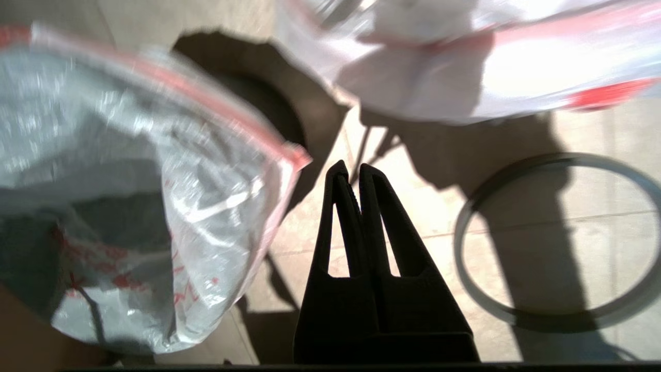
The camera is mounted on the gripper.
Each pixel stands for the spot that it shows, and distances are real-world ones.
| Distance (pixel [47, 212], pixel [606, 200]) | 614 mm |
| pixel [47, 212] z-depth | 304 mm |
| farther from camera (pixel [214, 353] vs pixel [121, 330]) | pixel [214, 353] |
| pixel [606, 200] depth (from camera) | 409 mm |
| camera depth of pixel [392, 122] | 443 mm |
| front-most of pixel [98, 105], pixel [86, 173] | pixel [98, 105] |
